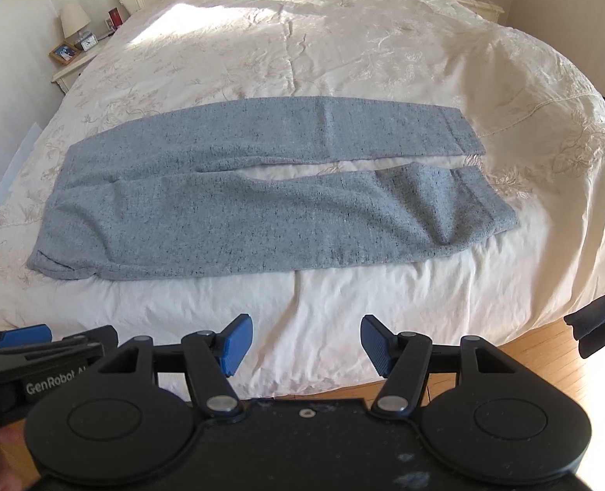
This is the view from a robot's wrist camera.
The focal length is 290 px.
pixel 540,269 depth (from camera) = 345 millimeters.
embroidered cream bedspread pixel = 379,53
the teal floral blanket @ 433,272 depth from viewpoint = Not visible.
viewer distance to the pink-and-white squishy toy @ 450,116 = Not found.
